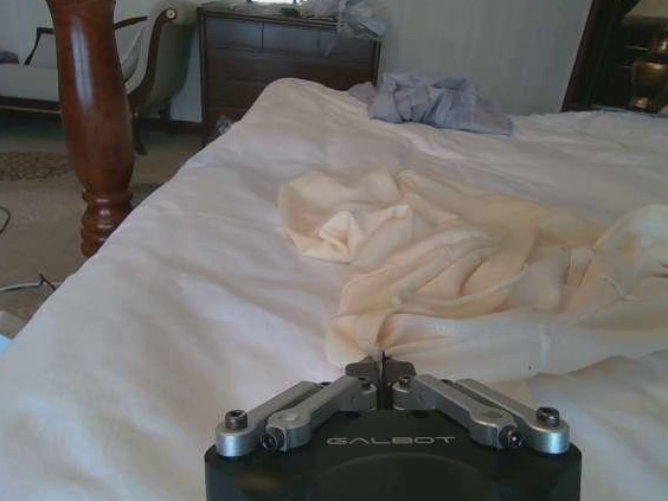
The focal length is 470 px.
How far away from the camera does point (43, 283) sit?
1522mm

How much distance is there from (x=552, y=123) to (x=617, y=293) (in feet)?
5.119

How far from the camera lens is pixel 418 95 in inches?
47.70

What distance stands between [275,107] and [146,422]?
1.100 meters

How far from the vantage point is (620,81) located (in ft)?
11.062

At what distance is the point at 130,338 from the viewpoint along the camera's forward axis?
293 mm

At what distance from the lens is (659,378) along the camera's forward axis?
13.16 inches

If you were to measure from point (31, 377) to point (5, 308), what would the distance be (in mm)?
1382

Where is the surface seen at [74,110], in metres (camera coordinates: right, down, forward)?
(-0.383, -0.206, 0.704)

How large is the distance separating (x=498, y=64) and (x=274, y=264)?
3672 mm

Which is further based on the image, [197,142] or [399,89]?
[197,142]

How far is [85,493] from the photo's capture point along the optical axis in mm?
198

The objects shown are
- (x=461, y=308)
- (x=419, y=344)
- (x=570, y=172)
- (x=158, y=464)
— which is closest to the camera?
(x=158, y=464)

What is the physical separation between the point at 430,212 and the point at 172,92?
3.249 meters

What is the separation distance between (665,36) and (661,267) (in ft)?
8.255

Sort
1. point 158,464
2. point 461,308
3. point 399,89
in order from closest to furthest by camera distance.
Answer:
1. point 158,464
2. point 461,308
3. point 399,89

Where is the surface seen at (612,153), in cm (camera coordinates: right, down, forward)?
(64.3, -22.4, 105.2)

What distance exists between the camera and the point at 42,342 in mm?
281

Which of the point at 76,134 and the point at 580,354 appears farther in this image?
the point at 76,134

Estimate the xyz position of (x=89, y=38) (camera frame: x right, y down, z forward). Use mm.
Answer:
(-346, -300, 678)

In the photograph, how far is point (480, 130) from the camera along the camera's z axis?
1.222 metres

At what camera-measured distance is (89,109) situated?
0.707 meters

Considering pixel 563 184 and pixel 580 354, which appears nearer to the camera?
pixel 580 354
